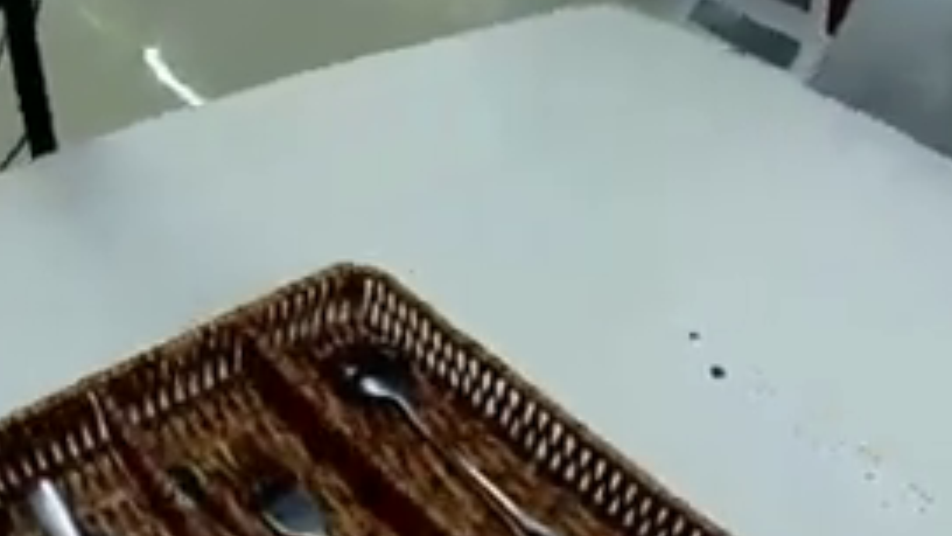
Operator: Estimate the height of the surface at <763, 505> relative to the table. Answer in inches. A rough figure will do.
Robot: Approx. 0 in
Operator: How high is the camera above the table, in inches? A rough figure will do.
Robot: Approx. 12 in
